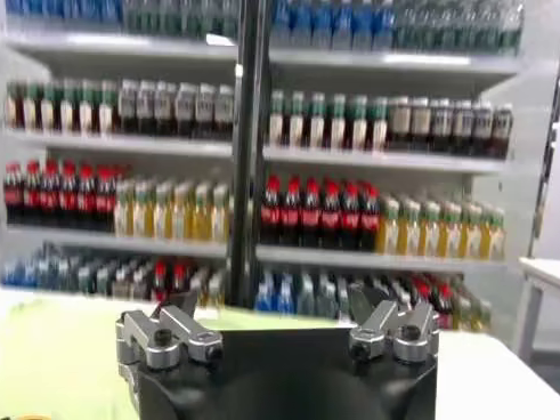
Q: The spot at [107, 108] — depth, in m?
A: 1.295
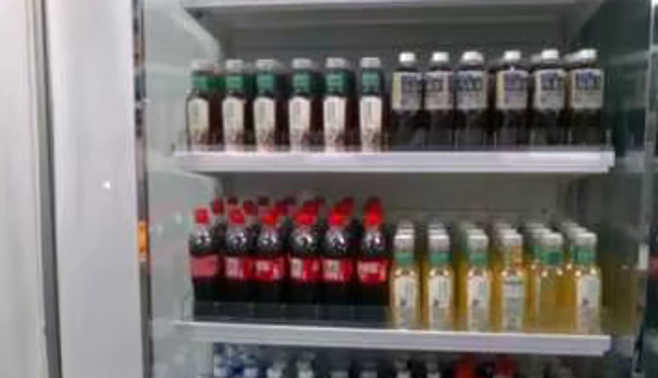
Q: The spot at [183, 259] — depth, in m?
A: 1.354
